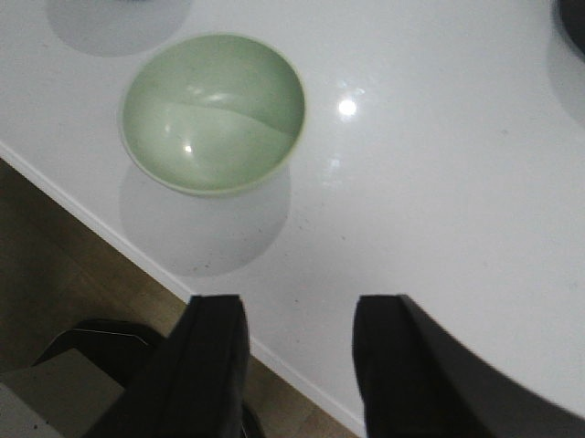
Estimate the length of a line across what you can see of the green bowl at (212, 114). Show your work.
Real size ≈ 12.4 cm
Edge pixels: (136, 76), (290, 152)
Size in pixels = sqrt((290 - 136)^2 + (152 - 76)^2) = 172 px
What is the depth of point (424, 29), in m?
0.419
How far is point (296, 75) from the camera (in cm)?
32.1
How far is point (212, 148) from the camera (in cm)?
36.6
